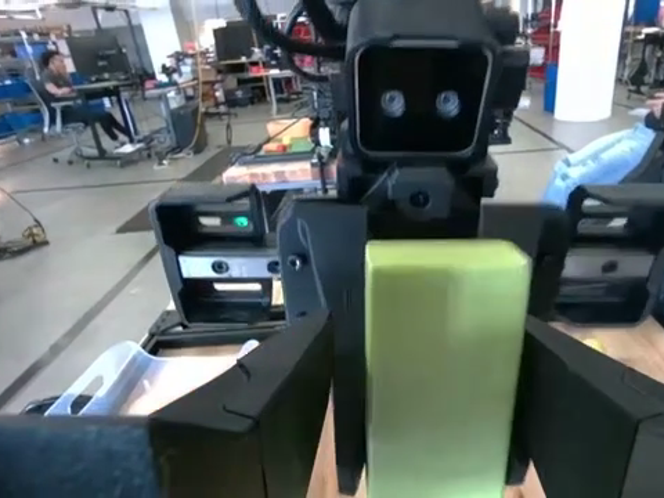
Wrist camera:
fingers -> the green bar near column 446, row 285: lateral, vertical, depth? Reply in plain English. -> For the jaws to reach the green bar, they need to travel 0.0 inches to the right, 0.9 inches up and 0.9 inches back.
